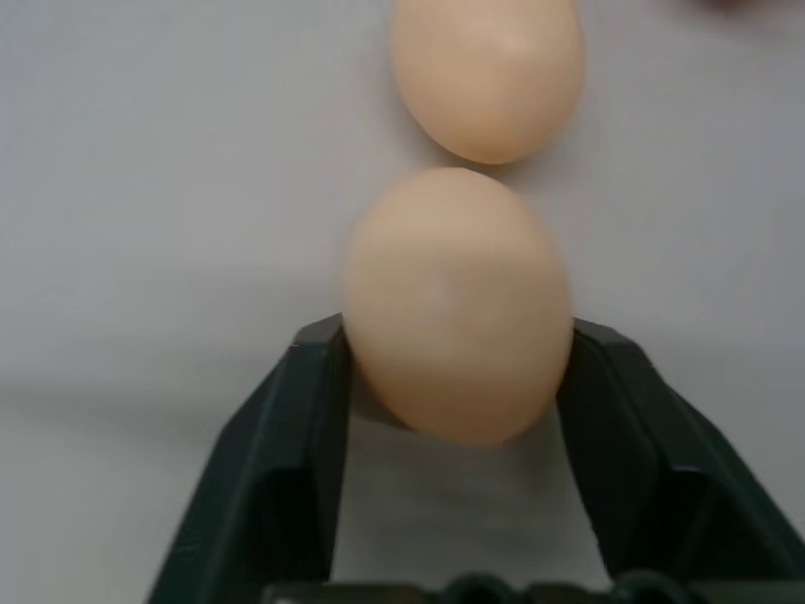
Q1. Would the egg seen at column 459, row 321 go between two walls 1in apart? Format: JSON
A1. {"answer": false}

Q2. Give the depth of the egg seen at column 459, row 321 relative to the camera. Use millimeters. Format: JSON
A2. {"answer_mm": 74}

